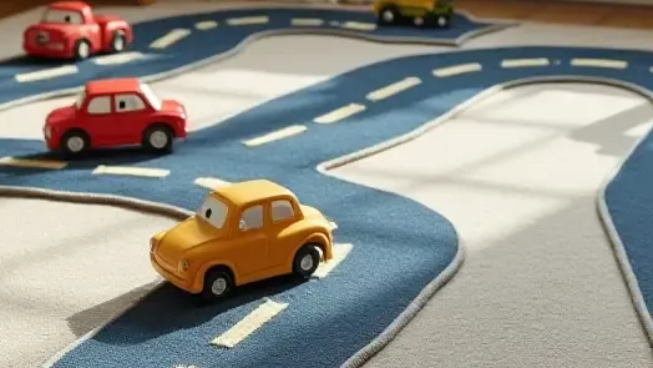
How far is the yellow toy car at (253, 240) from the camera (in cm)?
210.5
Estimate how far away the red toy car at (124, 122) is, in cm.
275.0
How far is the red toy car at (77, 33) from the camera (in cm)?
360.2
